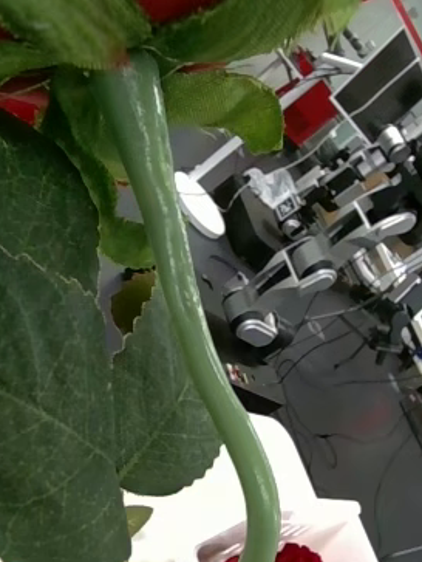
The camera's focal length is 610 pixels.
The camera is separated from the surface at (234, 539) by 589 millimeters.
The estimated distance from the surface at (228, 485) to the surface at (323, 551) is 149 millimeters.
The distance from the camera to the surface at (228, 485) is 760 millimeters.
From the viewpoint of this photo, the surface at (354, 338) is 4673 millimeters away.
Between the surface at (342, 101) and the surface at (323, 551), the one that lies farther from the camera is the surface at (342, 101).
